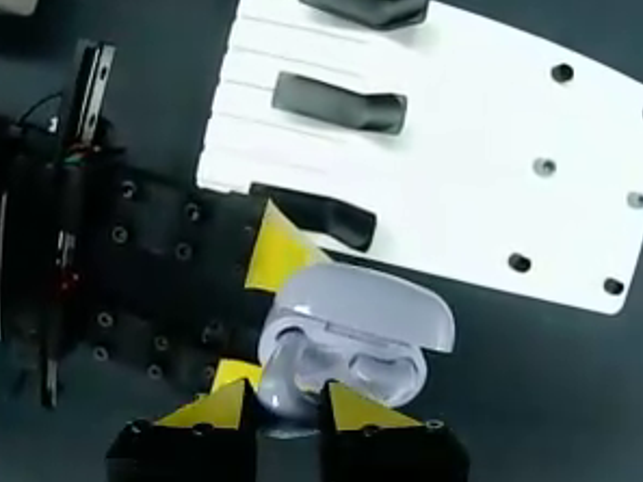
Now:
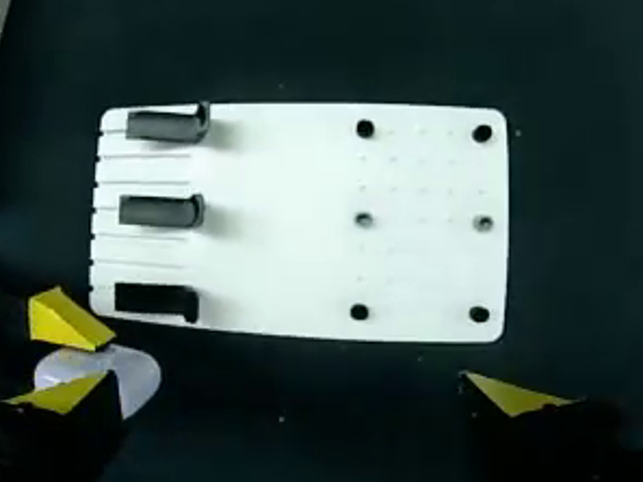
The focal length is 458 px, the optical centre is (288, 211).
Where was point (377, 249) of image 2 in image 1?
[551, 201]
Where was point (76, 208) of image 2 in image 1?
[189, 75]
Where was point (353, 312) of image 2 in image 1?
[516, 262]
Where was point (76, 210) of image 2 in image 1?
[189, 78]
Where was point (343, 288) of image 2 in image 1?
[512, 235]
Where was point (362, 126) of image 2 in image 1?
[561, 70]
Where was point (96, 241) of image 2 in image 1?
[217, 121]
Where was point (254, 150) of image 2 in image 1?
[446, 58]
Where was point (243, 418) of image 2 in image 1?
hidden
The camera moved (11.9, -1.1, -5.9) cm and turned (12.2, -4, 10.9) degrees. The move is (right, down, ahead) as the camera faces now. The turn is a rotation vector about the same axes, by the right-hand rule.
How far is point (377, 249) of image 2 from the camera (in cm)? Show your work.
Match in image 1: (551, 201)
Lens distortion: too large to triangulate
Depth ≈ 29.5 cm
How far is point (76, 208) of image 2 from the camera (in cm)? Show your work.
Match in image 1: (189, 75)
Lens distortion: too large to triangulate
Depth ≈ 33.9 cm
